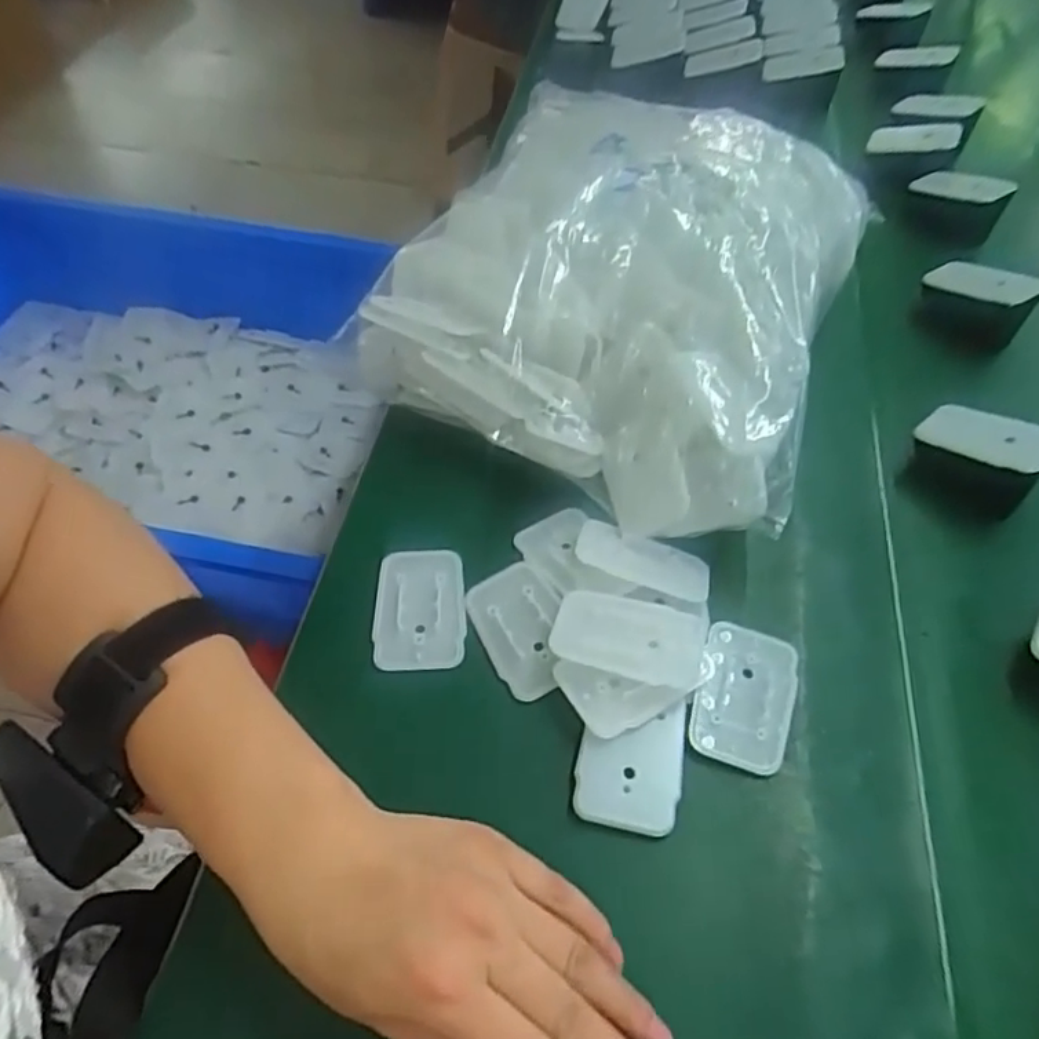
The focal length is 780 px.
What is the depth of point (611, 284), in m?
0.421
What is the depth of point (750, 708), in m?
0.354
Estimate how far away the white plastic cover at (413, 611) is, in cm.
39.3
